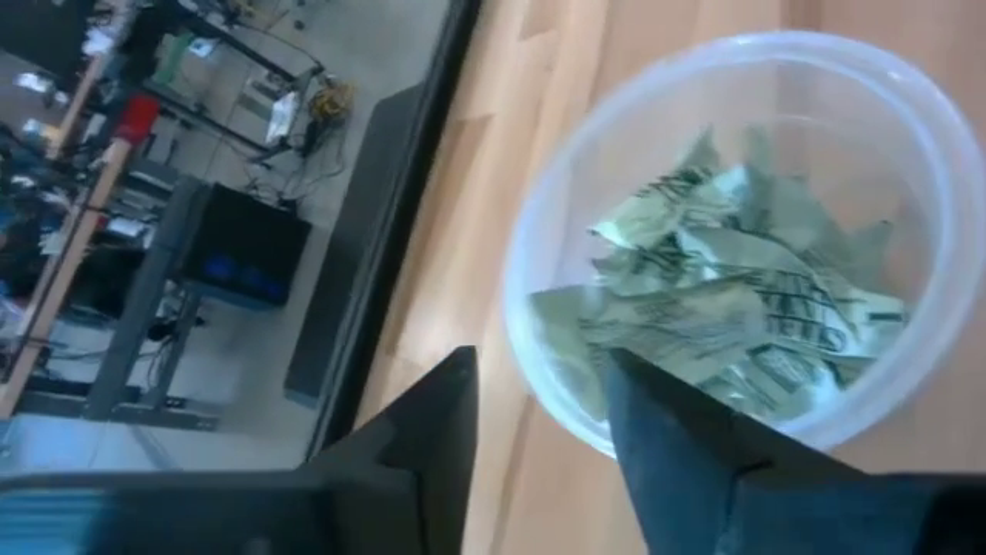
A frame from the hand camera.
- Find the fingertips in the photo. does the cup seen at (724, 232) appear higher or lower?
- higher
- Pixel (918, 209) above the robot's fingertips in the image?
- yes
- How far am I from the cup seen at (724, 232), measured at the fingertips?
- 6 cm
